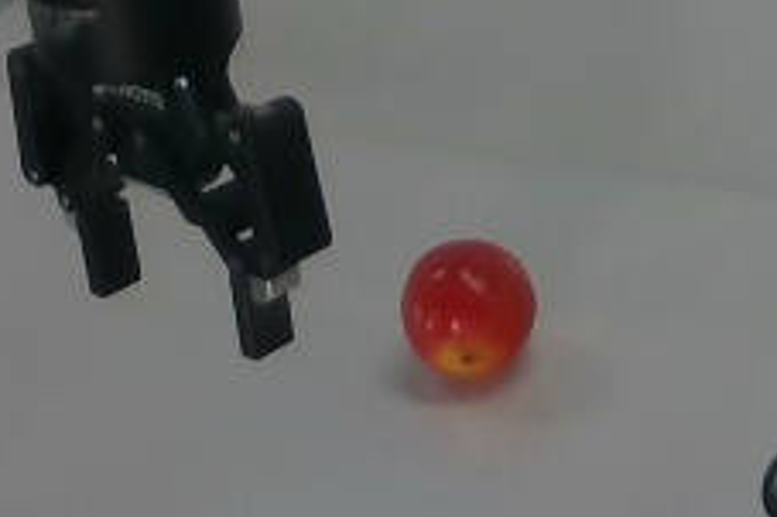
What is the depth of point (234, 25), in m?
0.759
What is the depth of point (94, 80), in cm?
73.6
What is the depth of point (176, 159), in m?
0.759
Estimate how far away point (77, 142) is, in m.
0.791
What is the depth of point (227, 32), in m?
0.752
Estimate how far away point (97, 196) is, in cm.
82.7
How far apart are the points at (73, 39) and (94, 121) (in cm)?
5.0
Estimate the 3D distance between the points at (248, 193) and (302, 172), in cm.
2.2
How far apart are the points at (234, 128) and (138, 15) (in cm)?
5.1
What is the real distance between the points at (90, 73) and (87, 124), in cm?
4.7
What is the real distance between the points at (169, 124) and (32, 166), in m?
0.101
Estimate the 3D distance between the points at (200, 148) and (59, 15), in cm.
6.8
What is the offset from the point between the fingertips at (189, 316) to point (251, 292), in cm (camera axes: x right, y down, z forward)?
3.1, -1.0, -4.7
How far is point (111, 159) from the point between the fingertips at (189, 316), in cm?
7.2
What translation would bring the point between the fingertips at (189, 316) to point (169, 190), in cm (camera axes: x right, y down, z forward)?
0.3, -4.8, -5.8
